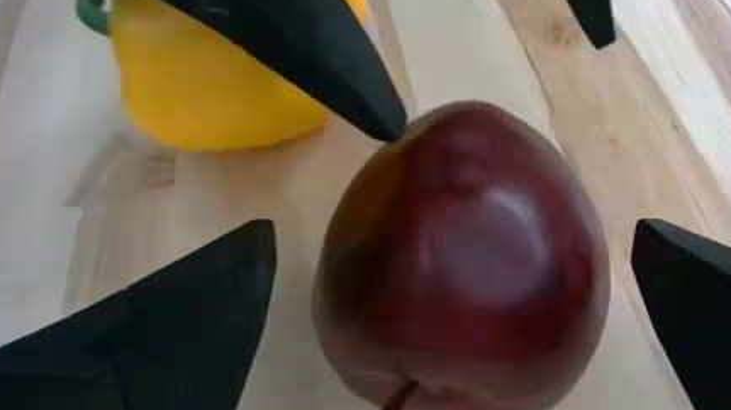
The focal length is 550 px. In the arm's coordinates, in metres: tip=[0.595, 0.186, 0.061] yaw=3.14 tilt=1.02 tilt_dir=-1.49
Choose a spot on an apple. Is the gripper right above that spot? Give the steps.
Apple: pixel (460, 261)
Where the gripper would land: (467, 249)
Error right in the picture ≈ -0.001 m
Error up in the picture ≈ -0.006 m
Picture right, in the arm's axes = (cos(yaw), sin(yaw)) = (cos(3.14), sin(3.14)) = (-1.000, 0.002)
Picture up, in the arm's axes = (-sin(yaw), cos(yaw)) = (-0.002, -1.000)
Move = error right × picture right + error up × picture up = -0.001 × (-1.000, 0.002) + (-0.006) × (-0.002, -1.000) = (0.001, 0.006) m
Goal = tip + move = (0.595, 0.186) + (0.001, 0.006) = (0.596, 0.192) m
Length of the move = √(0.001² + 0.006²) = 0.006 m
Lined up (within 0.02 m)? 0.006 < 0.02, so yes
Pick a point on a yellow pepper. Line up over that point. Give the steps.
Yellow pepper: pixel (216, 56)
Where the gripper would land: (467, 249)
Error right in the picture ≈ -0.065 m
Error up in the picture ≈ 0.062 m
Picture right, in the arm's axes = (cos(yaw), sin(yaw)) = (cos(3.14), sin(3.14)) = (-1.000, 0.002)
Picture up, in the arm's axes = (-sin(yaw), cos(yaw)) = (-0.002, -1.000)
Move = error right × picture right + error up × picture up = -0.065 × (-1.000, 0.002) + 0.062 × (-0.002, -1.000) = (0.065, -0.062) m
Goal = tip + move = (0.595, 0.186) + (0.065, -0.062) = (0.660, 0.124) m
Length of the move = √(0.065² + (-0.062)²) = 0.090 m
Already lined up (within 0.02 m)? 0.090 ≥ 0.02, so no
